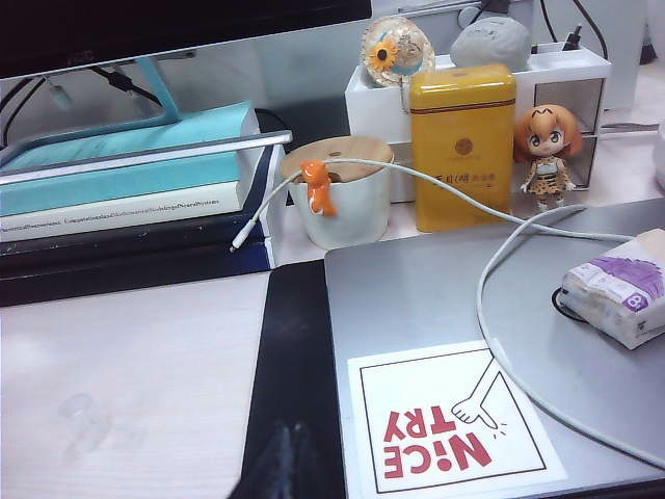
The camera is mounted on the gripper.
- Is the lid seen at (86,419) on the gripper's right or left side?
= left
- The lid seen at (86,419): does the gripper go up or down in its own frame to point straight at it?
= down
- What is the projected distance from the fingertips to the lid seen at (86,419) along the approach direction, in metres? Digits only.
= 0.140
